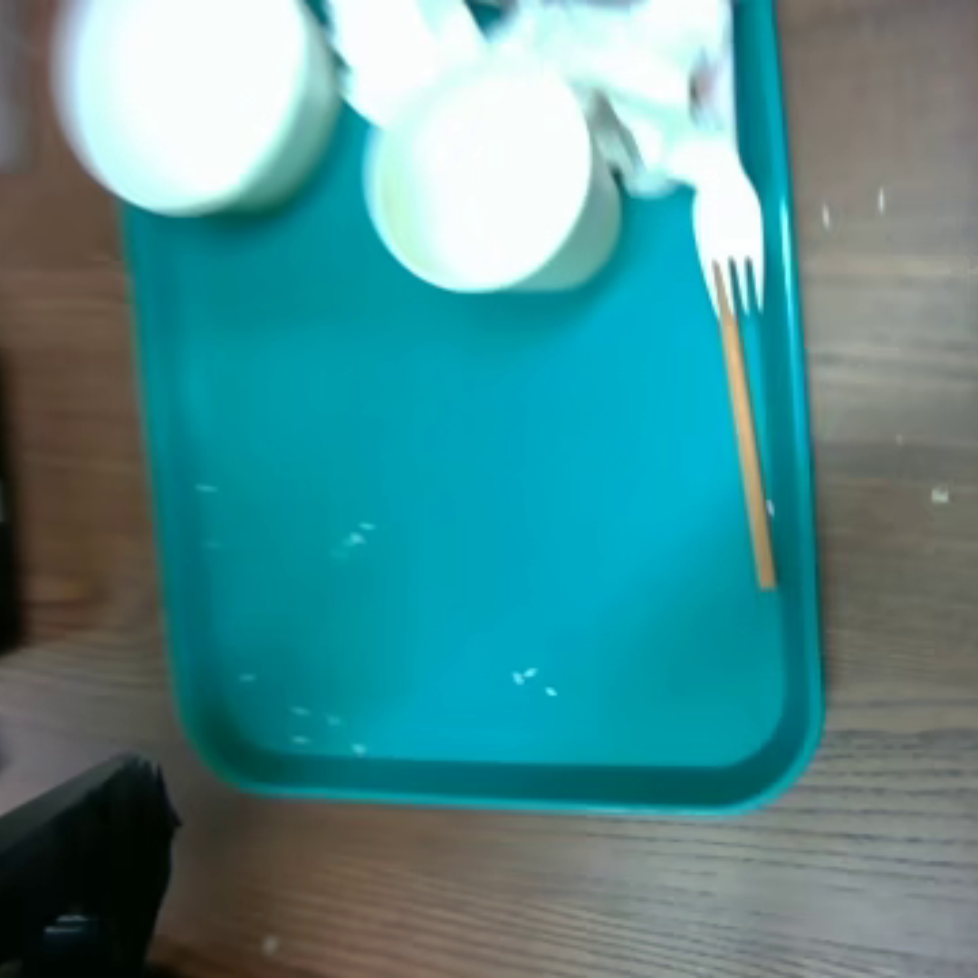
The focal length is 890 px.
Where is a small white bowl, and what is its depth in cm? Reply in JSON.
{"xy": [196, 85], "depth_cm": 38.2}
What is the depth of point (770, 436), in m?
0.34
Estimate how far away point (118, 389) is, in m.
0.44
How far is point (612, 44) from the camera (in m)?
0.30
